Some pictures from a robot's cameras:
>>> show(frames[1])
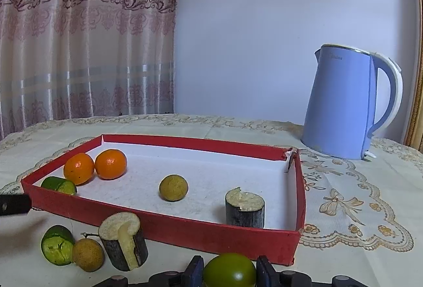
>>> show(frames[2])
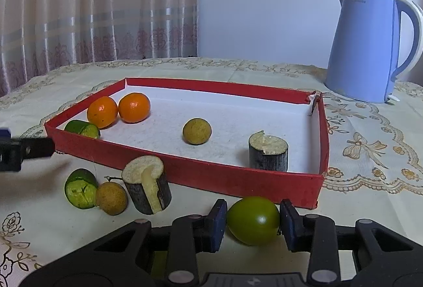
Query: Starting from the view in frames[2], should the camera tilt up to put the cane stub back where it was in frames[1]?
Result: yes
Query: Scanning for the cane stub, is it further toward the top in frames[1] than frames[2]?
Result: no
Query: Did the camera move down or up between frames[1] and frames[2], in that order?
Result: down
